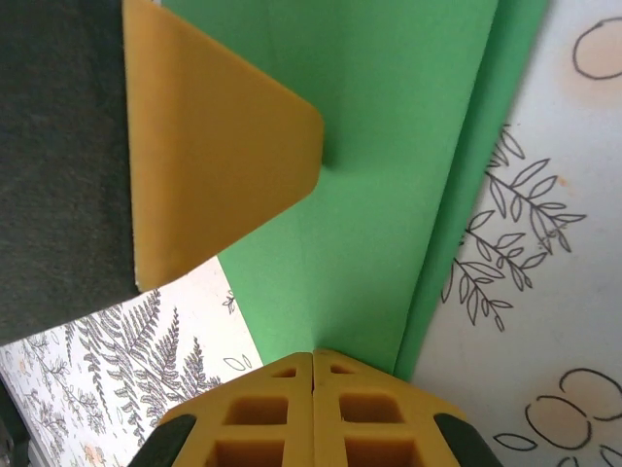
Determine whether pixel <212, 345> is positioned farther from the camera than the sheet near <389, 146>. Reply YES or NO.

YES

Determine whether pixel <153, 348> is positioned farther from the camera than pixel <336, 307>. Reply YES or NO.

YES

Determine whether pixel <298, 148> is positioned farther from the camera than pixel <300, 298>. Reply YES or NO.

NO

